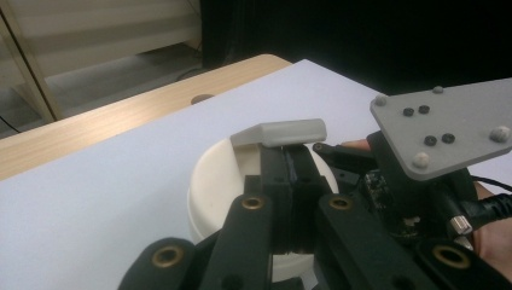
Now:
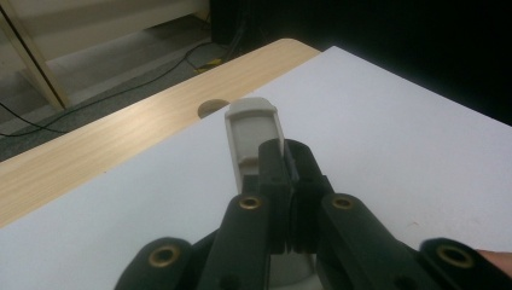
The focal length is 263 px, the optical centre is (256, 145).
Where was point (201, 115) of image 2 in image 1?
[192, 101]
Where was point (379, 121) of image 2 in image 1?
[336, 111]
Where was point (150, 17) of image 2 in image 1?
[146, 42]
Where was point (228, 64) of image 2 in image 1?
[217, 70]
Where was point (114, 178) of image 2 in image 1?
[122, 140]
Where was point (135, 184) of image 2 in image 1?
[139, 144]
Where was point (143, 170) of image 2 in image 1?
[145, 136]
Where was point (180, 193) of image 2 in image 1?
[175, 151]
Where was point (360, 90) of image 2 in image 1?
[323, 90]
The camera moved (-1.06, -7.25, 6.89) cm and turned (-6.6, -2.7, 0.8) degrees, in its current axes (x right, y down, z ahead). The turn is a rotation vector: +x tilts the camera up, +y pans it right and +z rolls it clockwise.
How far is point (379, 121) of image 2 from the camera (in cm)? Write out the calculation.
In image 1: (336, 111)
Lens distortion: small
Without the rotation = (336, 111) rotated by (6.6, 2.7, -0.8) degrees = (351, 78)
Disparity in y = 78 - 121 = -43 px
Pixels from centre = 78 - 145 = -67 px
Depth = (focal length * move down - pixels from centre * move ahead) / disparity = (263 * (-7.25) - (-67) * 6.89) / (-43) = (-1906.75 - (-461.63)) / (-43) = -1445.12 / (-43) = 33.6 cm
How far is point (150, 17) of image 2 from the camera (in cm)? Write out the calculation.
In image 1: (146, 42)
Lens distortion: small
Without the rotation = (146, 42) rotated by (6.6, 2.7, -0.8) degrees = (153, 9)
Disparity in y = 9 - 17 = -8 px, too small to triangulate
Estimated depth ~ 136.3 cm
